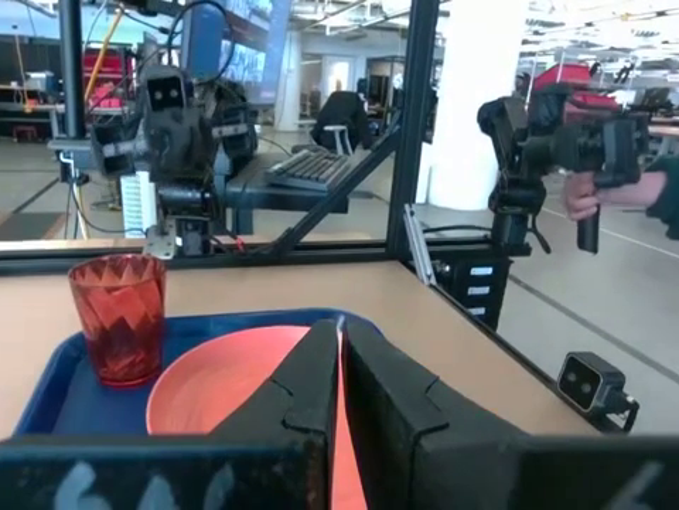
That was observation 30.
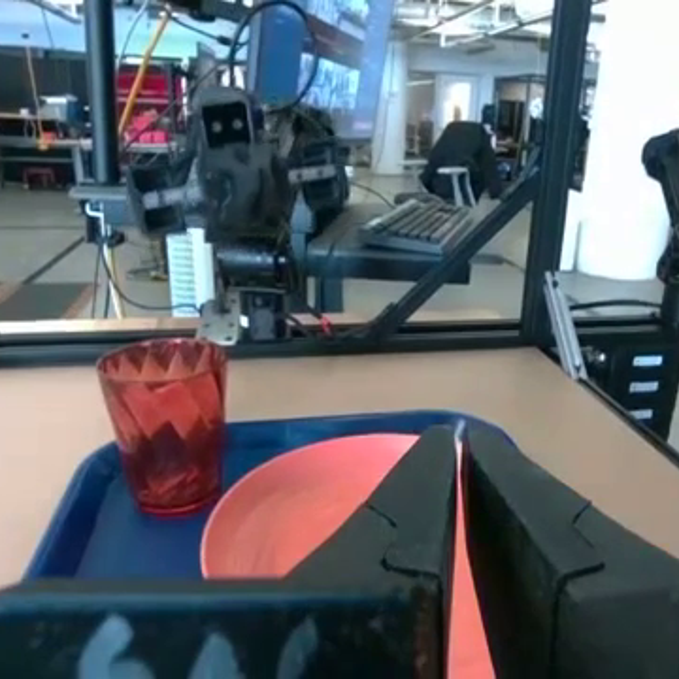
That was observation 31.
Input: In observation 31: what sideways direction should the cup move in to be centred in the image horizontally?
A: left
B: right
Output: B
